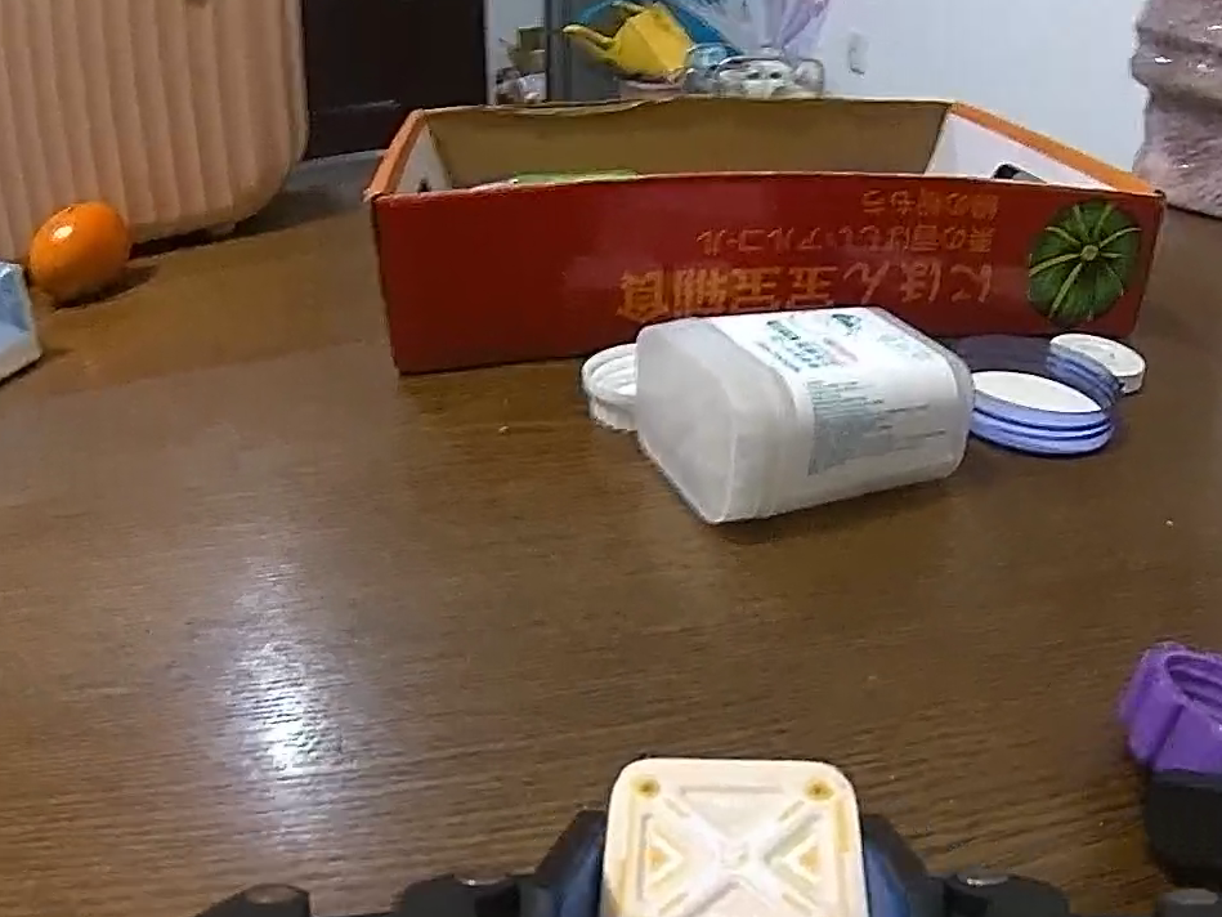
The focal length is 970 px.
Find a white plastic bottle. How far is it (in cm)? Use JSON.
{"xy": [806, 416], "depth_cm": 23.9}
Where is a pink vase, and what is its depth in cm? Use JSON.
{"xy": [1218, 75], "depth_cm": 56.1}
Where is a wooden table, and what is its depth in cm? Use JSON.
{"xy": [227, 577], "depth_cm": 23.5}
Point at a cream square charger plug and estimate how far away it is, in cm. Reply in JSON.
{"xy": [735, 880], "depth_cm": 12.6}
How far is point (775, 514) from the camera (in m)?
0.265
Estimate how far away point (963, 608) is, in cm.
23.5
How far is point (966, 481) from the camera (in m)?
0.285
